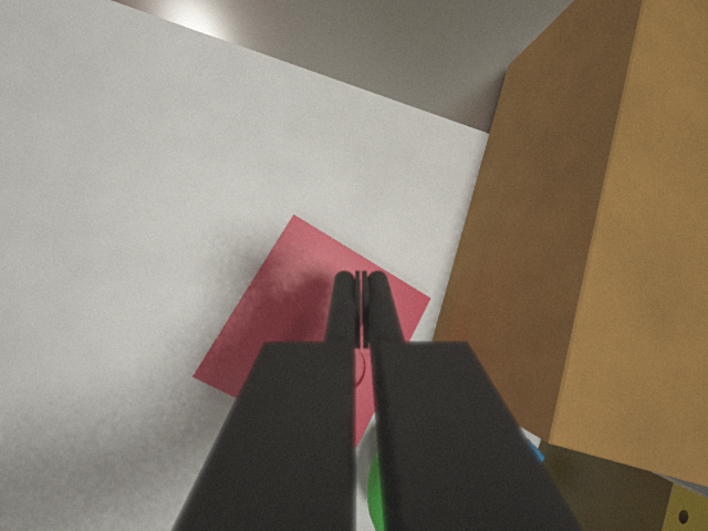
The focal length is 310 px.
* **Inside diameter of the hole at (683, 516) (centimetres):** 0.7
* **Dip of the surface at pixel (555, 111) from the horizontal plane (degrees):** 90
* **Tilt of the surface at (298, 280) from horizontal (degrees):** 0
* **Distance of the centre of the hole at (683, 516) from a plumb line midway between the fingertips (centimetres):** 20.9
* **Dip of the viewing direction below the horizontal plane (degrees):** 76
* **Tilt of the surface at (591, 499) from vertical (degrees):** 0
